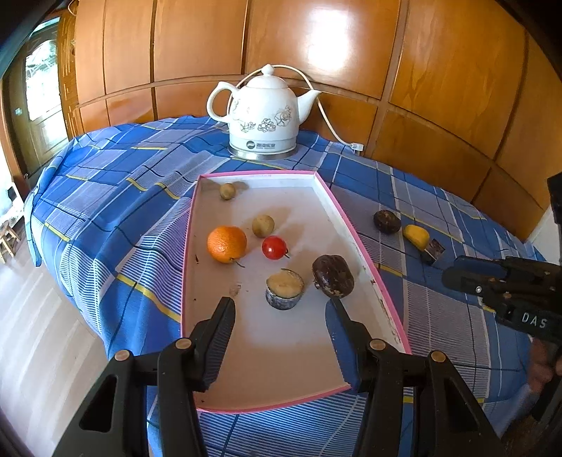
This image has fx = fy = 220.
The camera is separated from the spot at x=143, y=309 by 17.2 centimetres.
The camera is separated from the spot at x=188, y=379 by 6.0 centimetres.
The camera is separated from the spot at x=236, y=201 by 30.6 centimetres.
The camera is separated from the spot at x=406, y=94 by 36.6 centimetres.
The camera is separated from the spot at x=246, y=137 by 38.2 centimetres.
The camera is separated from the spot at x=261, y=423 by 14.1 centimetres.
